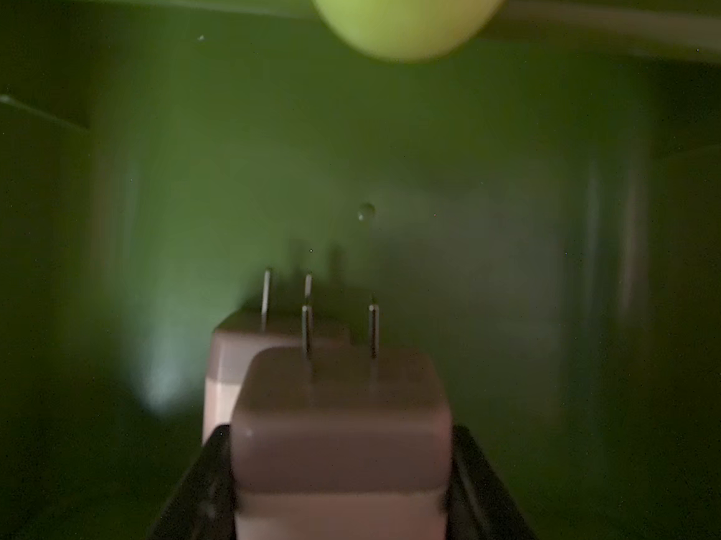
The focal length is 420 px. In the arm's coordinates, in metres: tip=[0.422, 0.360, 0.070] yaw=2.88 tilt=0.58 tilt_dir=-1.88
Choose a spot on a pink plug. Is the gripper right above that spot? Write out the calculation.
Pink plug: pixel (340, 402)
Going straight down, the gripper lands at: (353, 451)
Offset right in the image ≈ -0.003 m
Offset up in the image ≈ 0.016 m
Image right, in the arm's axes = (cos(yaw), sin(yaw)) = (cos(2.88), sin(2.88)) = (-0.966, 0.259)
Image up, in the arm's axes = (-sin(yaw), cos(yaw)) = (-0.259, -0.966)
Move = offset right * image right + offset up * image up = -0.003 * (-0.966, 0.259) + 0.016 * (-0.259, -0.966) = (-0.001, -0.016) m
Target = tip + move = (0.422, 0.360) + (-0.001, -0.016) = (0.421, 0.344) m
Distance to move = sqrt((-0.001)^2 + (-0.016)^2) = 0.016 m
Lined up (within 0.02 m)? 0.016 < 0.02, so yes
